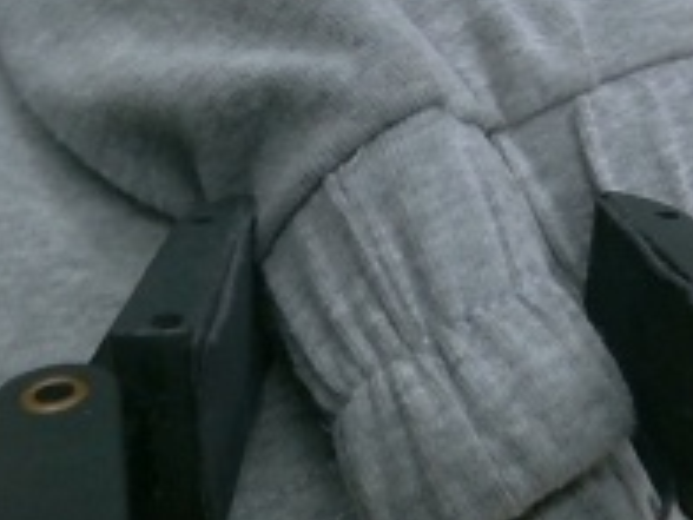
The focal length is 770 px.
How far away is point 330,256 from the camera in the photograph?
8.8 cm

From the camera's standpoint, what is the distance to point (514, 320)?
0.273ft

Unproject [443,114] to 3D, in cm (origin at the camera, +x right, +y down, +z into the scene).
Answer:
(1.2, -1.7, 9.1)

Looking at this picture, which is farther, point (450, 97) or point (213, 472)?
point (450, 97)

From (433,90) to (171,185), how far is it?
0.115ft

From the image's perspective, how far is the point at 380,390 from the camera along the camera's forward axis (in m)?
0.08

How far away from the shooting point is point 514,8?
100 mm

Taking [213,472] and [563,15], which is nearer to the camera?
[213,472]

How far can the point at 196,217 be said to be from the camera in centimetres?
9.0

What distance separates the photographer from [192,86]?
92mm

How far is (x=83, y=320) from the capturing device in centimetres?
9.1

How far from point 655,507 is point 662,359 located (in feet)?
0.06

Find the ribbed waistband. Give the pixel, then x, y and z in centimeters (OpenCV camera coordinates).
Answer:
(447,362), at (1.1, 1.1, 8.2)

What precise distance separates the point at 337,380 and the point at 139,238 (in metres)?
0.03

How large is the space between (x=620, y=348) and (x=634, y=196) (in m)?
0.02

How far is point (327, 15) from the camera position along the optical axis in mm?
92

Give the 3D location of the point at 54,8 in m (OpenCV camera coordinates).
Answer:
(-0.038, -0.033, 0.099)
